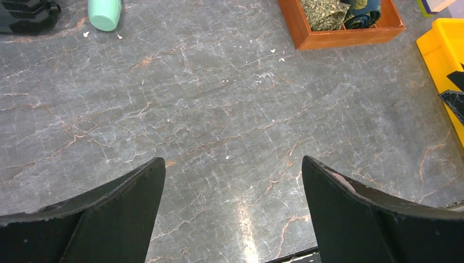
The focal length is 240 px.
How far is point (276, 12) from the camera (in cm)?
48.0
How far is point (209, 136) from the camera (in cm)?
37.0
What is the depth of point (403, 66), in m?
0.547
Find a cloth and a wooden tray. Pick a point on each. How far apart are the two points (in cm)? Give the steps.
Cloth: pixel (363, 15), depth ≈ 43.9 cm
Wooden tray: pixel (309, 39), depth ≈ 44.0 cm
Gap across the image ≈ 11.0 cm
Depth gap = 44.0 − 43.9 = 0.1 cm
Total distance = √(gap across the image² + depth gap²) = √(11.0² + 0.1²) = 11.0 cm
